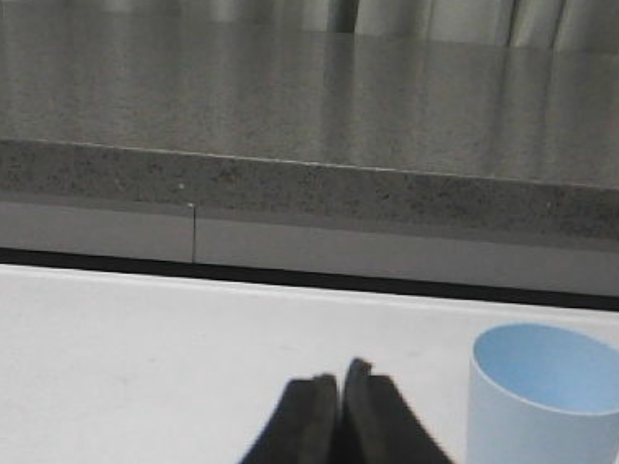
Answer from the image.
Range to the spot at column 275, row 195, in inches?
22.3 inches
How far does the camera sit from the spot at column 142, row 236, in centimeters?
59.3 centimeters
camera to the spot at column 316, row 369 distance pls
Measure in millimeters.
492 millimeters
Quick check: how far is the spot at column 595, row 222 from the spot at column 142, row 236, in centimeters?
32.4 centimeters
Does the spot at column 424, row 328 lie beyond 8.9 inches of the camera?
yes
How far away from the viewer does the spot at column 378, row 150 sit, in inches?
23.5 inches
